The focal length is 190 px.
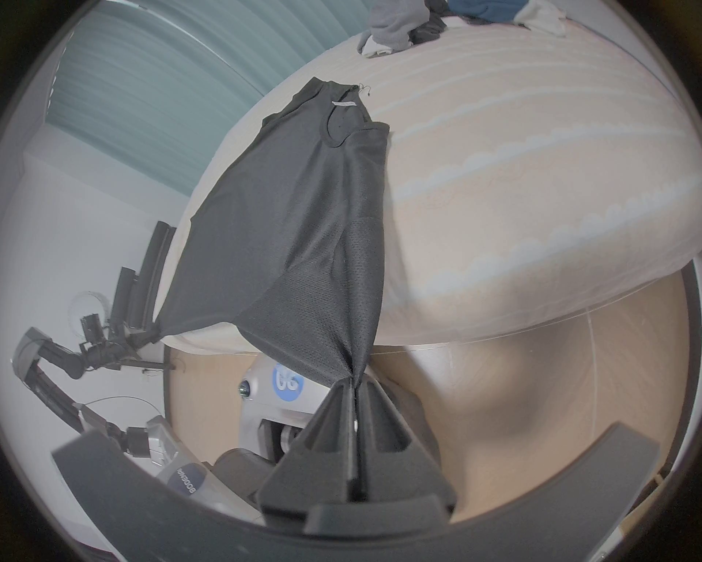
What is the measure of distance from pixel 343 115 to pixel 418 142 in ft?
0.501

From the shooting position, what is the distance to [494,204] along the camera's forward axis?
0.335ft

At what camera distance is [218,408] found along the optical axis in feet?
2.968

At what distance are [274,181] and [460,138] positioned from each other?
0.253 metres

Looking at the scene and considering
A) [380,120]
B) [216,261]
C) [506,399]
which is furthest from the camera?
[506,399]

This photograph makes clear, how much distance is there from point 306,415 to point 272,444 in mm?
216

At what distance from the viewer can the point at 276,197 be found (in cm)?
24.2

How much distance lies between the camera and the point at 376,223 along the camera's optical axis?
0.433ft

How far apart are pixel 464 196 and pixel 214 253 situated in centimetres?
38.8

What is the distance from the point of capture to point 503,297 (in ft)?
0.354

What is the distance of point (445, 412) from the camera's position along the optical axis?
1.378 ft

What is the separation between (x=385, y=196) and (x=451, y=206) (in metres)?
0.054

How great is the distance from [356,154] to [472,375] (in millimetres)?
552

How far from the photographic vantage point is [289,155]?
263 mm

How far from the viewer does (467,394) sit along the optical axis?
412 millimetres

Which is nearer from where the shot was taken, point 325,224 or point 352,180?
point 352,180

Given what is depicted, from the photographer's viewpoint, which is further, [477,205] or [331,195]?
[331,195]

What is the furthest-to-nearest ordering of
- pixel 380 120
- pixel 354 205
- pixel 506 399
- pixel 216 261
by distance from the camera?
1. pixel 506 399
2. pixel 216 261
3. pixel 380 120
4. pixel 354 205

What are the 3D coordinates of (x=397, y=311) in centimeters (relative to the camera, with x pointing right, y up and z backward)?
(3.6, -2.3, -14.2)

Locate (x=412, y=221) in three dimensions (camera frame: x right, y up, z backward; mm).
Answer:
(45, 43, -130)

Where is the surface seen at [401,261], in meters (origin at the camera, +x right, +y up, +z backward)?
(0.035, 0.014, -0.129)

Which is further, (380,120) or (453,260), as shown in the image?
(380,120)

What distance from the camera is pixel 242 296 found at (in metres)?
0.226
